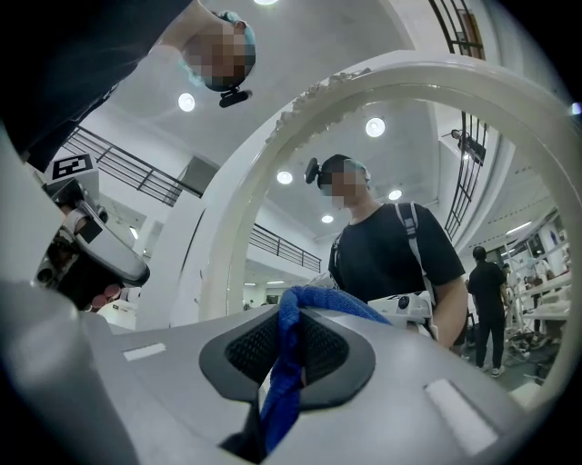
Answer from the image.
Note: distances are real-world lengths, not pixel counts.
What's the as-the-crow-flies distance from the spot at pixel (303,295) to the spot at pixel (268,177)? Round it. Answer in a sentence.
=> Going straight from the spot at pixel (303,295) to the spot at pixel (268,177) covers 10 inches.
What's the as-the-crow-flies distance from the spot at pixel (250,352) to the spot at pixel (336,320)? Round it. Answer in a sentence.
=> Going straight from the spot at pixel (250,352) to the spot at pixel (336,320) covers 2 inches.
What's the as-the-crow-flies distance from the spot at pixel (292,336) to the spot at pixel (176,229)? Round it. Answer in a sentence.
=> Going straight from the spot at pixel (292,336) to the spot at pixel (176,229) covers 53 inches.
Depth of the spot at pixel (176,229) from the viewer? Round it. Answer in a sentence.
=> Looking through the camera, the spot at pixel (176,229) is about 39 inches away.
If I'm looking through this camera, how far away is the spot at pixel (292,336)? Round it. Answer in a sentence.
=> Seen from the camera, the spot at pixel (292,336) lies at a depth of 3 inches.
